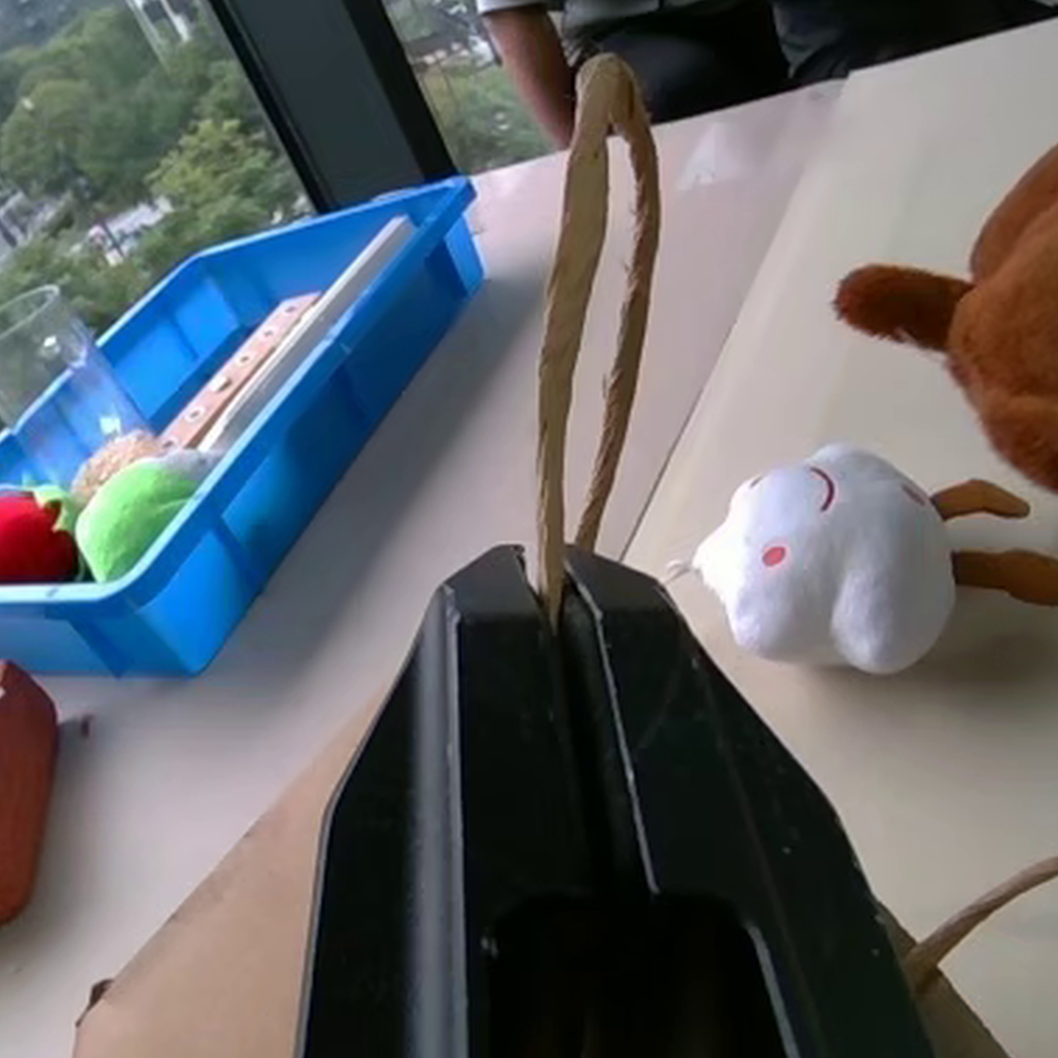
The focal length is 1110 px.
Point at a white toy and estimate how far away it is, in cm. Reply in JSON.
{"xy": [850, 554], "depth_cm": 29.1}
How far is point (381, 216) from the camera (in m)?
0.674
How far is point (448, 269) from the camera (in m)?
0.621
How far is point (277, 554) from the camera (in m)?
0.505
